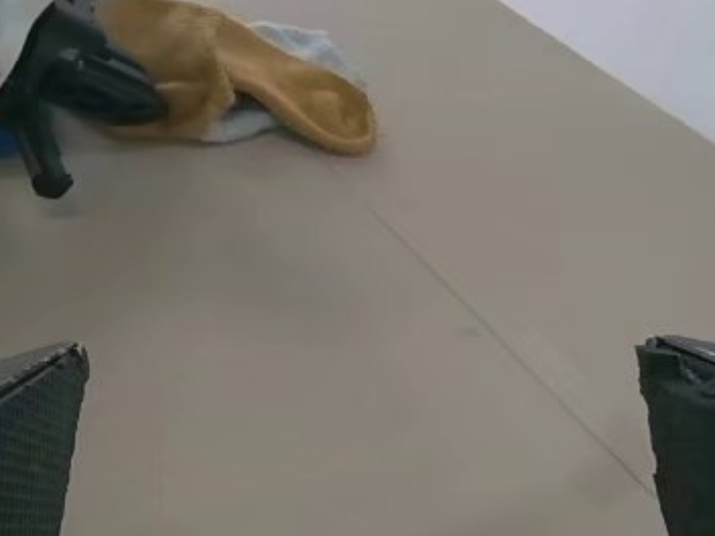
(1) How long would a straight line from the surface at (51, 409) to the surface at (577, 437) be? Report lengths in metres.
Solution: 0.255 m.
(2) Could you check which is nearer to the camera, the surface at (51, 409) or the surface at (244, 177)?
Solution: The surface at (51, 409).
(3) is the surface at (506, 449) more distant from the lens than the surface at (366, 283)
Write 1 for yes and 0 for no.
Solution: 0
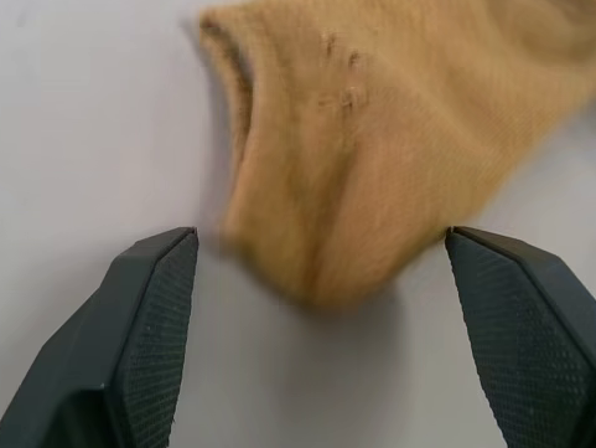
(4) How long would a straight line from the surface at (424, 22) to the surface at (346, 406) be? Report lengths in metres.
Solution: 0.109 m.
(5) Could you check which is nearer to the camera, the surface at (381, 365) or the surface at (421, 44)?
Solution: The surface at (381, 365).
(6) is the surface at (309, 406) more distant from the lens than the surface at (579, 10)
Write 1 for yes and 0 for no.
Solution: 0
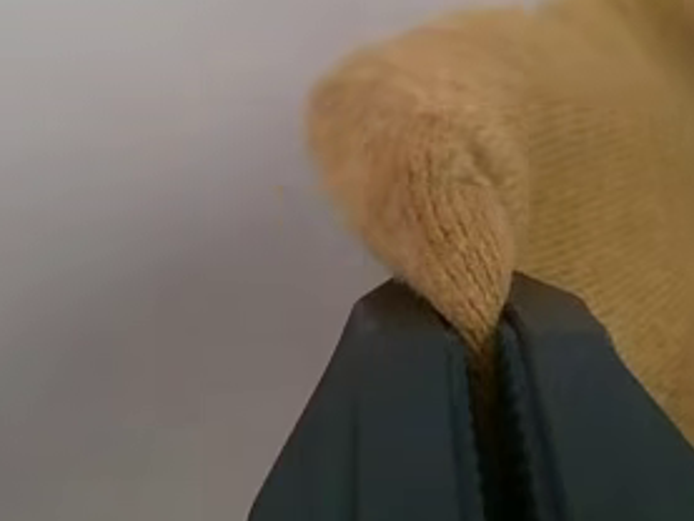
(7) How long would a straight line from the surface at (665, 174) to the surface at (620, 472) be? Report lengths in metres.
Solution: 0.091 m.
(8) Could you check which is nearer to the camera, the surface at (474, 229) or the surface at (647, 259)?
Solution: The surface at (474, 229).
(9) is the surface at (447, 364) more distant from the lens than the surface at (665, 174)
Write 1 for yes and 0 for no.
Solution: 0
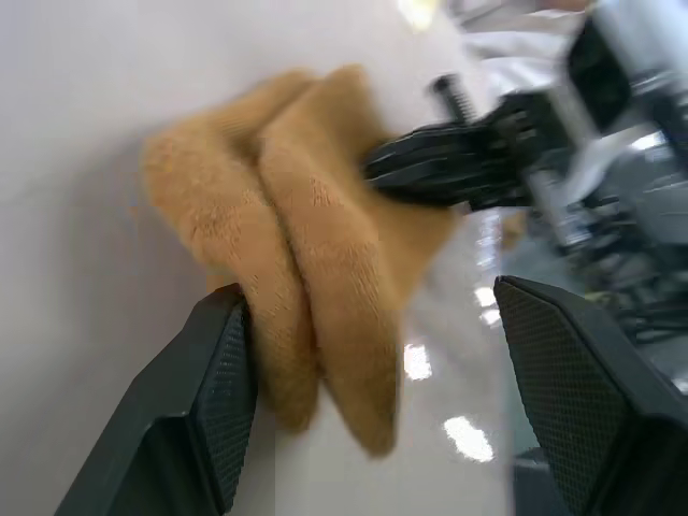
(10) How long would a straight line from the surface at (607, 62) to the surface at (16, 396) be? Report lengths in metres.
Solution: 0.192 m.
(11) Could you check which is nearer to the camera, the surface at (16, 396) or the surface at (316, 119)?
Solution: The surface at (16, 396).
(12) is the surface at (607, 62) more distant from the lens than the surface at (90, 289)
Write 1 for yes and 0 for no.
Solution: 1
